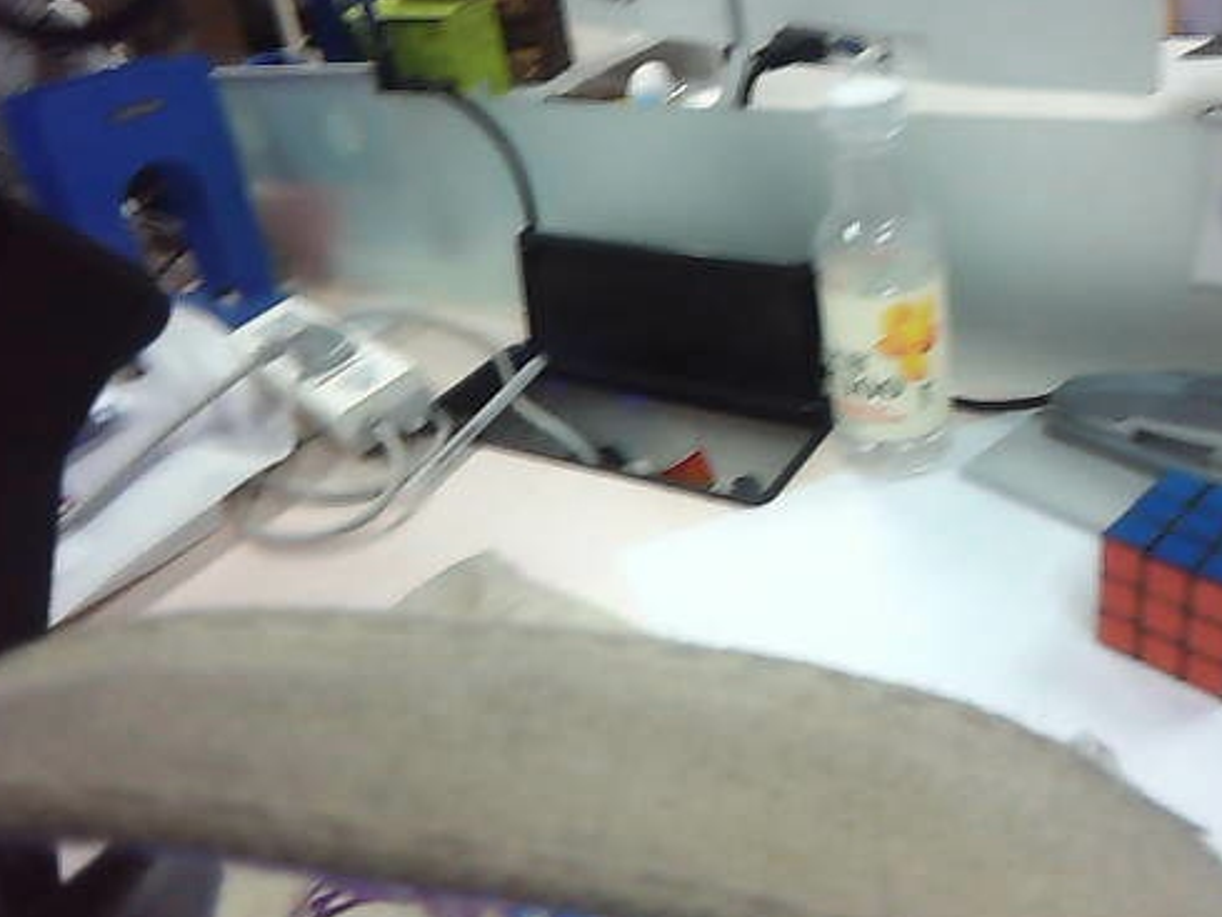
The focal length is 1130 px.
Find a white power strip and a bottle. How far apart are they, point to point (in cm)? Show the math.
White power strip: pixel (353, 386), depth: about 68.2 cm
Bottle: pixel (880, 261), depth: about 55.1 cm
Gap across the image: about 30.7 cm
Depth gap = 68.2 - 55.1 = 13.1 cm
Distance = sqrt(gap across the image^2 + depth gap^2) = sqrt(30.7^2 + 13.1^2) = 33.4 cm
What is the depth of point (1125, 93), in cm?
67.5
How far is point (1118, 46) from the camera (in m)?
0.66
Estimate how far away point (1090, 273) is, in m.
0.60
